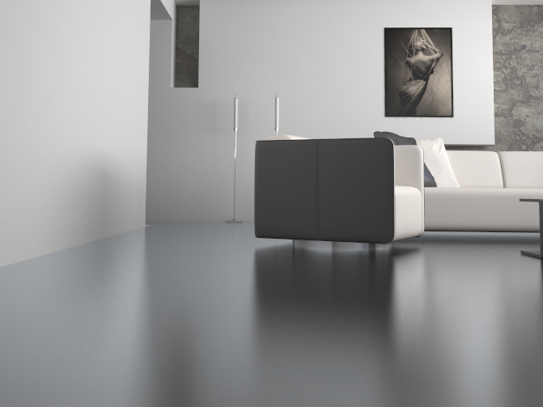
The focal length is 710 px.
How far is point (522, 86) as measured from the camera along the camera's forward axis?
321 inches

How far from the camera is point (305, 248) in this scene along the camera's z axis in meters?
4.34

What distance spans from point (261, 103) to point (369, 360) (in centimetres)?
653

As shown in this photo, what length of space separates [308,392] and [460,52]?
7.18 meters

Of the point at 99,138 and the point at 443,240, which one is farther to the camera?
the point at 443,240

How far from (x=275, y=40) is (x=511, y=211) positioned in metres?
3.52

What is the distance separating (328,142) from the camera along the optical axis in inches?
169

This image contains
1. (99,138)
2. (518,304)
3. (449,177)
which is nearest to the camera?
(518,304)

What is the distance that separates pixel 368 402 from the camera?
123 centimetres

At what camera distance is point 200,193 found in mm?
7913

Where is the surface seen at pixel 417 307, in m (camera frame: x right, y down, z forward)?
(0.44, 0.31, 2.23)

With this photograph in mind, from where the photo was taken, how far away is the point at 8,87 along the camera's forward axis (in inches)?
121

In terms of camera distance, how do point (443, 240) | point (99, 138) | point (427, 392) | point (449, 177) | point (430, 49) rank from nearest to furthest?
point (427, 392)
point (99, 138)
point (443, 240)
point (449, 177)
point (430, 49)

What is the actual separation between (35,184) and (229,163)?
448 cm

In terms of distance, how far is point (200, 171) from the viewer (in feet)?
25.9

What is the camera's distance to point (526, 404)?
1.24 metres

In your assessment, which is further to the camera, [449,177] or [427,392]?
[449,177]

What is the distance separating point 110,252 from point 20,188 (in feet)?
2.36

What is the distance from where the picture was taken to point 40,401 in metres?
1.18

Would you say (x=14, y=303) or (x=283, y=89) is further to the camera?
(x=283, y=89)

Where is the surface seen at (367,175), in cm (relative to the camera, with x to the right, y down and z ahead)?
(56, -16, 420)

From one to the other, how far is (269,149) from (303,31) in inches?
149

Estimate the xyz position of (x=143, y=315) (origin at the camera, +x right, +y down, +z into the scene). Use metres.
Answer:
(-0.35, 0.31, 1.98)
